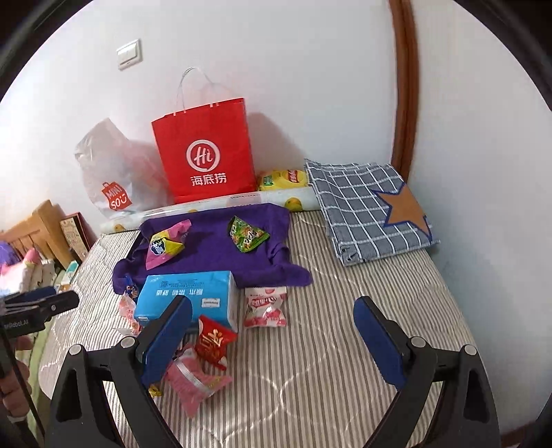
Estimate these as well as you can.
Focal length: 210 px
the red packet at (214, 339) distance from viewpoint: 243 mm
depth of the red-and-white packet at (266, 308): 309 mm
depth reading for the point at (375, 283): 347 mm
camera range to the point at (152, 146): 535 mm
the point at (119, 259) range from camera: 438 mm
